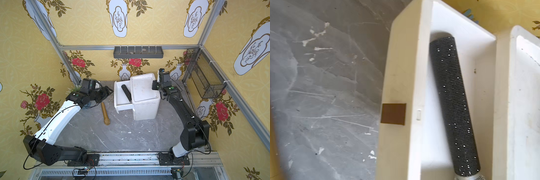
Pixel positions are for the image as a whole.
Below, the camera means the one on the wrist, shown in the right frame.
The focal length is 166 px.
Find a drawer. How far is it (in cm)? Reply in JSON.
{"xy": [402, 83], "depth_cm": 17.1}
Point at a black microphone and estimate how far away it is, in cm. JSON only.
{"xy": [456, 119], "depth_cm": 23.2}
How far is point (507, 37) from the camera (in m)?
0.23
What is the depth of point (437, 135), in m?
0.25
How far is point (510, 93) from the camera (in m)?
0.22
